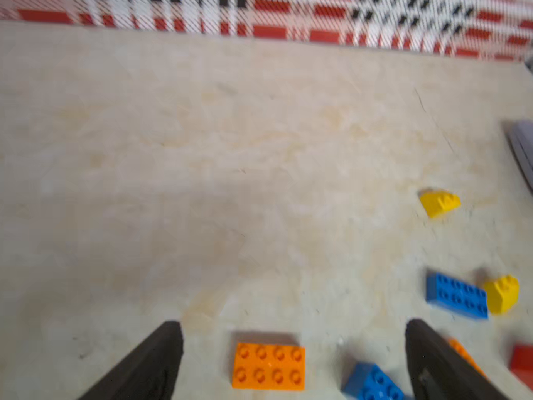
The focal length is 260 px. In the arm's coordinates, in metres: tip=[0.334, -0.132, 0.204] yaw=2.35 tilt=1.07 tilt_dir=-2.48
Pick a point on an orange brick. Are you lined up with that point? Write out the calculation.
Orange brick: at (269, 367)
Where the gripper would land if it went straight down: (252, 356)
Offset right in the image ≈ 0.015 m
Offset up in the image ≈ -0.008 m
Image right, in the arm's axes = (cos(yaw), sin(yaw)) = (cos(2.35), sin(2.35)) = (-0.703, 0.711)
Image up, in the arm's axes = (-sin(yaw), cos(yaw)) = (-0.711, -0.703)
Move = offset right * image right + offset up * image up = 0.015 * (-0.703, 0.711) + (-0.008) * (-0.711, -0.703) = (-0.005, 0.016) m
New position = tip + move = (0.334, -0.132) + (-0.005, 0.016) = (0.329, -0.116) m
Length of the move = sqrt((-0.005)^2 + 0.016^2) = 0.017 m
Lined up (within 0.02 m)? 0.017 < 0.02, so yes
